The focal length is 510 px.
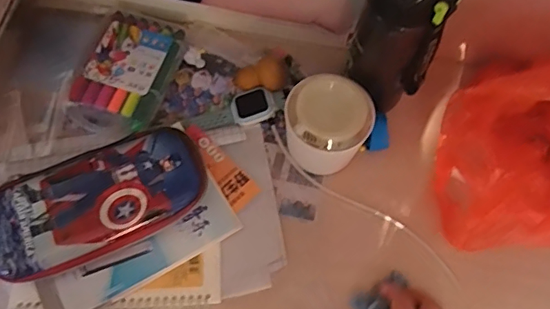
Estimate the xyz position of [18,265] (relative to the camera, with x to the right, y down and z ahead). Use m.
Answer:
(-0.244, 0.105, 0.485)

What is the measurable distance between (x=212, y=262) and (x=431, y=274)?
0.232 m

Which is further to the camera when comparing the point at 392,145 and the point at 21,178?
the point at 392,145

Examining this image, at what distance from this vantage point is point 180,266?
52.1 cm

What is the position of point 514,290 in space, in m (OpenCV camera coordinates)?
(0.256, 0.146, 0.545)

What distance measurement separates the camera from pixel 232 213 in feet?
1.763

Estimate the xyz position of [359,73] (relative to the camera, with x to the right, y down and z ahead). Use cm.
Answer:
(9.1, -8.7, 54.6)

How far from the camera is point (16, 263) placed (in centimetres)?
48.4

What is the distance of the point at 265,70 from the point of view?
585mm

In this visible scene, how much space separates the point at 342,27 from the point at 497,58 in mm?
193

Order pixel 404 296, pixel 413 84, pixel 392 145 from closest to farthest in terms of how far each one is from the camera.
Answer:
1. pixel 404 296
2. pixel 413 84
3. pixel 392 145

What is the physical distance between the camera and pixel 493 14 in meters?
0.561

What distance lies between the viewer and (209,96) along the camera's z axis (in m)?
0.612

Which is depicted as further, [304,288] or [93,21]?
[93,21]

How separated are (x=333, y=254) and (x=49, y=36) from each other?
1.418 feet

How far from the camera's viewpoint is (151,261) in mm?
519

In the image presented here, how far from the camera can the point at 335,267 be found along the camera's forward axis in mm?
535

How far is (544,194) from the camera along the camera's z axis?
1.636ft

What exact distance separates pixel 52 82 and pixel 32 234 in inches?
7.20

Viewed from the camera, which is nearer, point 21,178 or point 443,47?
point 21,178

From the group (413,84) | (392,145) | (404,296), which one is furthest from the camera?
(392,145)

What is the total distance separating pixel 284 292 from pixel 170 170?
17.1cm

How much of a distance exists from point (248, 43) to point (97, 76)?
18.5 centimetres
